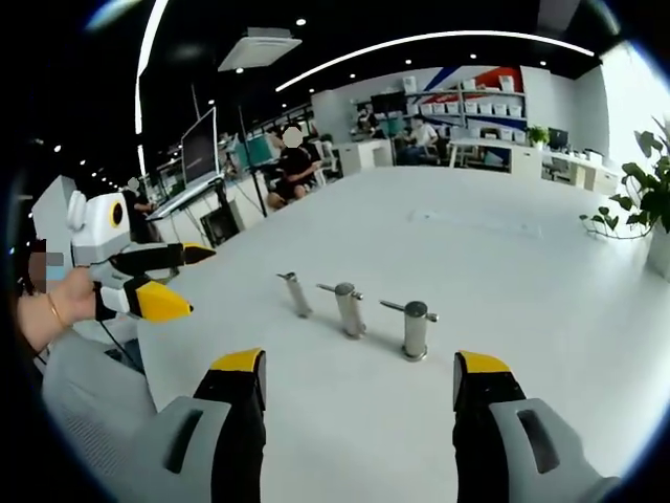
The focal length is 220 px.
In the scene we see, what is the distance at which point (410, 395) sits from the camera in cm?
16.4

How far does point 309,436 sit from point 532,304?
29.2 centimetres

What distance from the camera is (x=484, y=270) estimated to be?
28.4 centimetres

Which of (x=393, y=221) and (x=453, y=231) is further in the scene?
(x=393, y=221)

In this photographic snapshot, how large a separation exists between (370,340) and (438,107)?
5652 millimetres

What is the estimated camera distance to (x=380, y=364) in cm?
20.0

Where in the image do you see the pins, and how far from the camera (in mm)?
(350, 309), 211 mm

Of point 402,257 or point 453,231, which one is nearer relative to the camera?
point 402,257

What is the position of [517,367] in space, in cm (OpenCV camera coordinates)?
(16.7, 11.0, 15.1)

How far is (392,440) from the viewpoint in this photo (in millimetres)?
131

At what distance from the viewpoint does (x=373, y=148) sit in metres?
3.608

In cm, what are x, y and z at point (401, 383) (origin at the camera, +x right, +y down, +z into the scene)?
(4.9, 11.8, 17.8)

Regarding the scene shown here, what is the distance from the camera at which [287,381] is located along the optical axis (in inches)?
7.70

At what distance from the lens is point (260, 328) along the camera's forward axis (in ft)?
0.880

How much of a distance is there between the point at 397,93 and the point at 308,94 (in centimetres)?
280.2

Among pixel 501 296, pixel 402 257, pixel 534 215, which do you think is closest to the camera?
pixel 501 296

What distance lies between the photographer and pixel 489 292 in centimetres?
24.6

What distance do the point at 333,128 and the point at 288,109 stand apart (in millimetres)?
1371
